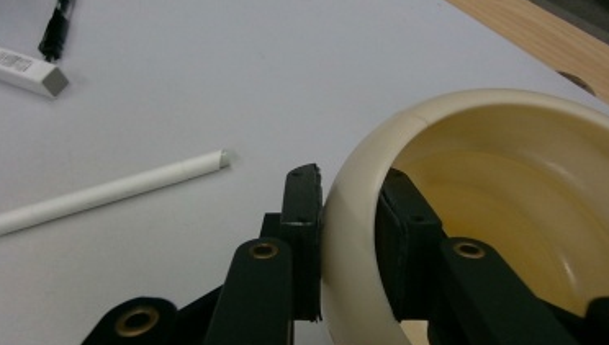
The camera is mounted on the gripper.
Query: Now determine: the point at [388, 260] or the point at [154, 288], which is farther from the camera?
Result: The point at [154, 288] is further.
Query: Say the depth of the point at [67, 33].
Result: It's about 30.7cm away.
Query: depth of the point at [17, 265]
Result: 20.8cm, roughly.
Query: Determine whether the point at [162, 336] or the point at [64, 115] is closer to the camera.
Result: It looks like the point at [162, 336] is nearer.
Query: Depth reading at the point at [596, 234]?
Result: Roughly 11.1cm from the viewpoint.
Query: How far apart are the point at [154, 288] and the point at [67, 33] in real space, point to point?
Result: I get 24.4cm.
